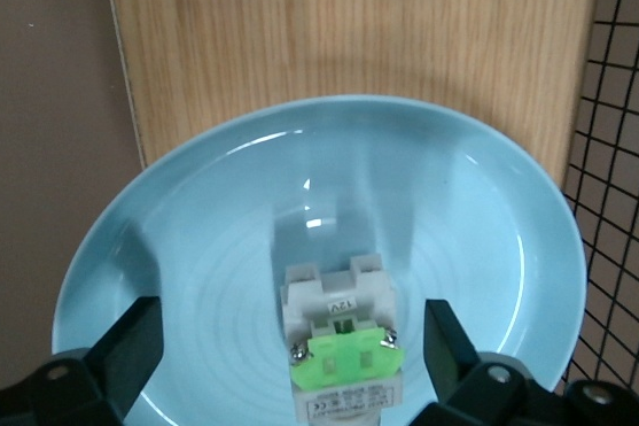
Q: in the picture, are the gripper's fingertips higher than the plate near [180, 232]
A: No.
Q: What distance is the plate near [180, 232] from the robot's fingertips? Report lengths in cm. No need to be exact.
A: Approx. 6 cm.
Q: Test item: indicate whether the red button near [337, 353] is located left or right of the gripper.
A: Right.
